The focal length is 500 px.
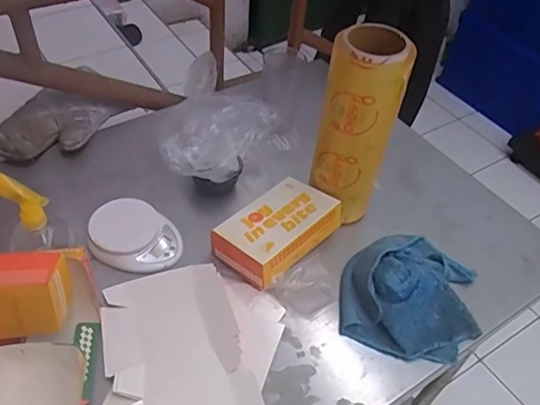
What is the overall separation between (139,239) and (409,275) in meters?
0.404

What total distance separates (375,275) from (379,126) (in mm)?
216

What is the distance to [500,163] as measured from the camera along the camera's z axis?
2192 mm

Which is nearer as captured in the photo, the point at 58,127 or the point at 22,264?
the point at 22,264

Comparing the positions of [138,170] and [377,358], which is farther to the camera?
[138,170]

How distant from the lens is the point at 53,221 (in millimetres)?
719

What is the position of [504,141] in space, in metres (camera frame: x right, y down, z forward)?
(1.024, -0.265, 2.245)

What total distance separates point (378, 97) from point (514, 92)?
74.17 inches

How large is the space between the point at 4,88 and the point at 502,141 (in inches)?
77.57

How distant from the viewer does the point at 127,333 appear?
680mm

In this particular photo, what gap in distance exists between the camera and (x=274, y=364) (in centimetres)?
67.9

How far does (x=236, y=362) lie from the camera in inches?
25.87

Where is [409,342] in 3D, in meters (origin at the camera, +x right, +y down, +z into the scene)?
(0.192, 0.194, 0.705)

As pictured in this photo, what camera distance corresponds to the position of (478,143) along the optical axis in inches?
89.74

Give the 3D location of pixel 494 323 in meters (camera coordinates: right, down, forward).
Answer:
(0.342, 0.185, 0.785)

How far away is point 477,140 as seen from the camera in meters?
2.289

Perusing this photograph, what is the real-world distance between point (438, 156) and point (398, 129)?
8.6cm

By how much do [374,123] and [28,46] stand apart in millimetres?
601

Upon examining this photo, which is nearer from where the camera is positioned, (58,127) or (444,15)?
(58,127)

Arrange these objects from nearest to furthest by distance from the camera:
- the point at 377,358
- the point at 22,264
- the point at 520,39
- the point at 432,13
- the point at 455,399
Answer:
the point at 22,264
the point at 377,358
the point at 432,13
the point at 455,399
the point at 520,39

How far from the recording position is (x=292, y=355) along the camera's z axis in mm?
693

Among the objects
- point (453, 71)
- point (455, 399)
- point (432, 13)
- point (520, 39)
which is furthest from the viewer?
point (453, 71)

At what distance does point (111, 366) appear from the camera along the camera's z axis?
643mm
